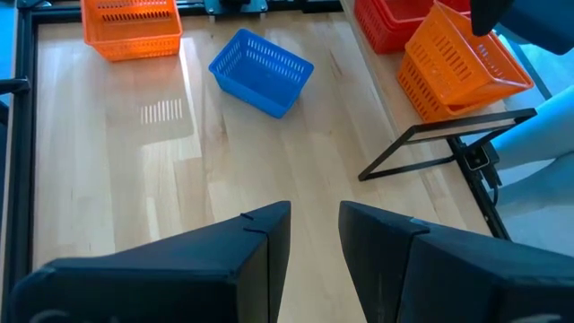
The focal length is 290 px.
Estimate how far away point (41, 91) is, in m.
0.491
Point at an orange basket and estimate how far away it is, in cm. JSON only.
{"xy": [473, 73], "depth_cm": 32.4}
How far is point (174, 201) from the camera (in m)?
0.457
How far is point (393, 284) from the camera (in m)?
0.066
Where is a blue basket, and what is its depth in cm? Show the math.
Pixel: (262, 74)
Edge pixels: (220, 52), (299, 93)
Size in pixels = √((299 − 220)² + (93 − 52)²) = 89 px
Real size ≈ 16.2 cm
Depth = focal length × real size ÷ size in pixels = 290 × 16.2 ÷ 89 = 52.8 cm
